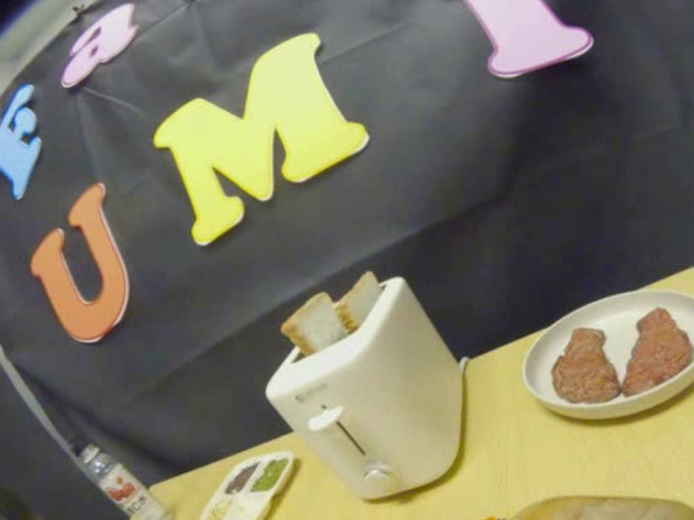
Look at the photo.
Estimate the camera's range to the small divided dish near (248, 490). 51.8 cm
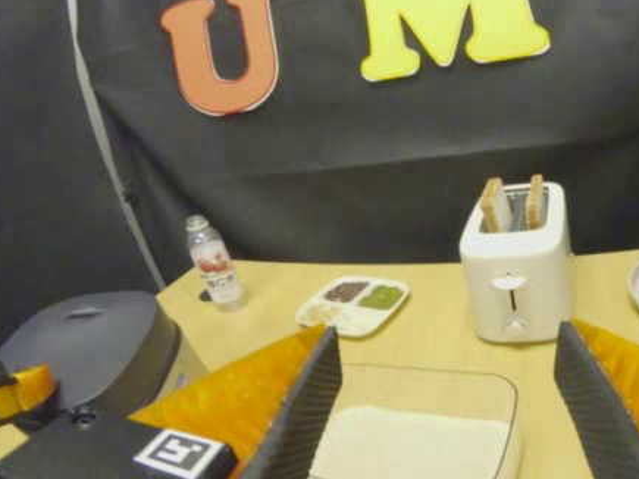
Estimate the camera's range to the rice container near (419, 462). 41.4 cm
